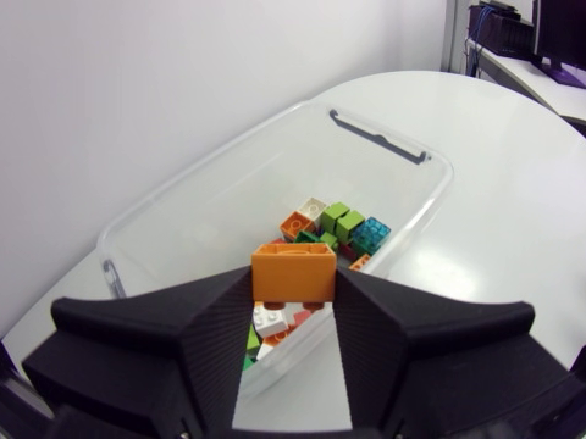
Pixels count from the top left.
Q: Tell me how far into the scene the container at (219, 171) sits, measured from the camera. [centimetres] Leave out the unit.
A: 26.2
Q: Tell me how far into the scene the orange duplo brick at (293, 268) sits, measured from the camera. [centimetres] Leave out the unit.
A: 10.2
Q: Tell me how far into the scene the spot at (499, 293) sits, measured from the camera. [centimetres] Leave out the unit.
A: 29.0
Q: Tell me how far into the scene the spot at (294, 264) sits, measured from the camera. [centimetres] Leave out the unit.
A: 10.2
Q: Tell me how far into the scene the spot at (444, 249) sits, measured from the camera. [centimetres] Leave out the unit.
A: 34.9
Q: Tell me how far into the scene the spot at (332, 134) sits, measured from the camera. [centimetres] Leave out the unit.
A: 30.6
